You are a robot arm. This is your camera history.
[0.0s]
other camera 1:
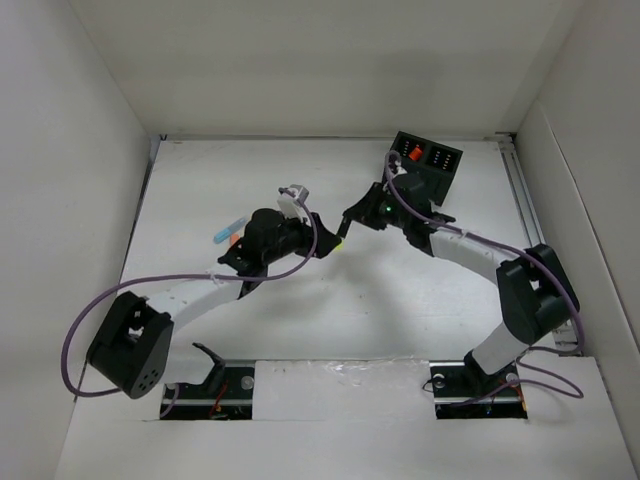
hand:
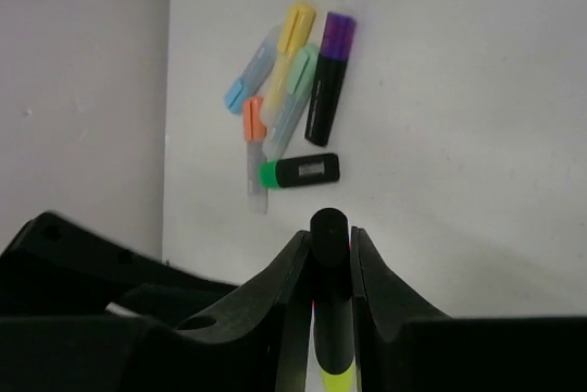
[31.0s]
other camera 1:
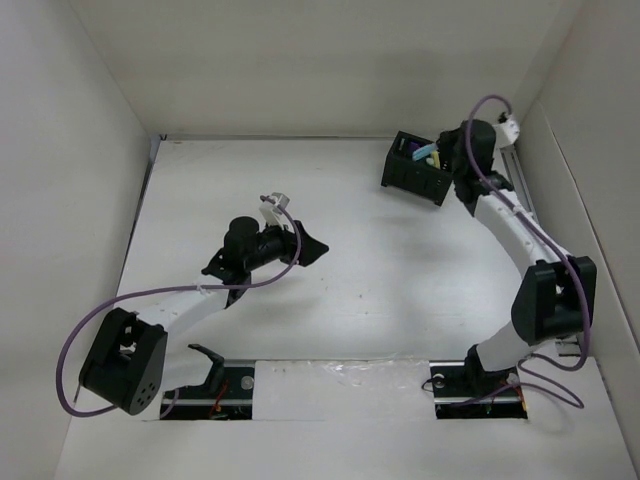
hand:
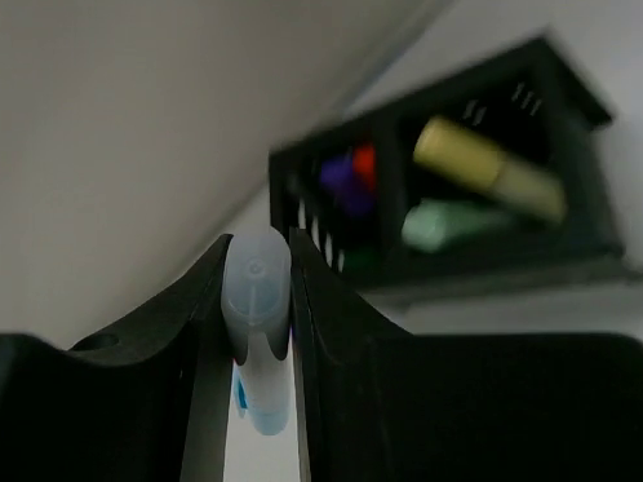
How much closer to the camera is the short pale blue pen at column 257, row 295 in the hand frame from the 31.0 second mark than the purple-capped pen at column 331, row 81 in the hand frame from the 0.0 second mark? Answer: 0.217 m
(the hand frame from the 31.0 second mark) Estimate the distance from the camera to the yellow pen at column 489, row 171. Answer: about 0.241 m
